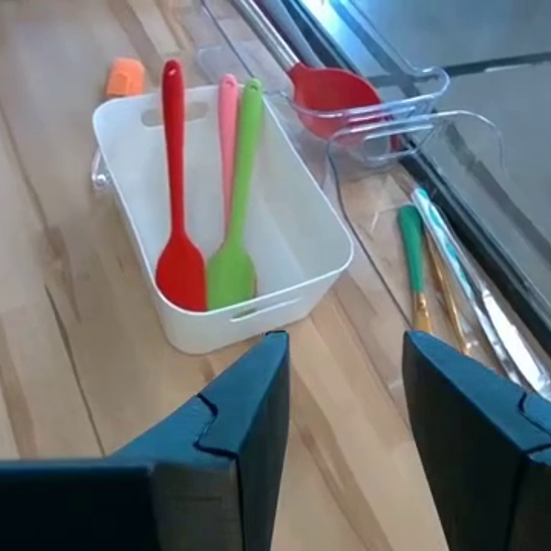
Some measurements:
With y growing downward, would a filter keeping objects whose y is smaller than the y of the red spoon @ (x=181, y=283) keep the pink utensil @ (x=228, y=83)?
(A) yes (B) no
A
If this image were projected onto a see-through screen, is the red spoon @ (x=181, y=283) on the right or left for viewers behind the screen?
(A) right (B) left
A
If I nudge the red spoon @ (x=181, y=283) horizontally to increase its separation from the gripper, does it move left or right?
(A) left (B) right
A
